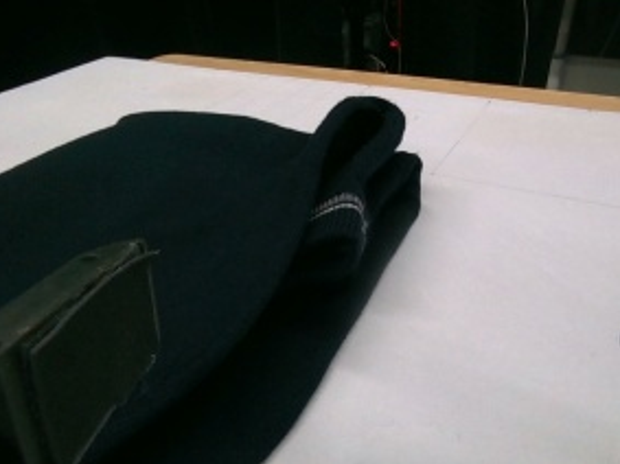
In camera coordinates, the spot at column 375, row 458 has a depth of 5.9 inches.
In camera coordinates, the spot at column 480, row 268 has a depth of 8.8 inches.
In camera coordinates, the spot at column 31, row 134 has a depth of 17.2 inches.
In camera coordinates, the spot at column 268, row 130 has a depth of 12.6 inches.
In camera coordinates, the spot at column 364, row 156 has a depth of 9.1 inches.
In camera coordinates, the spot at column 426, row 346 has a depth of 7.4 inches.
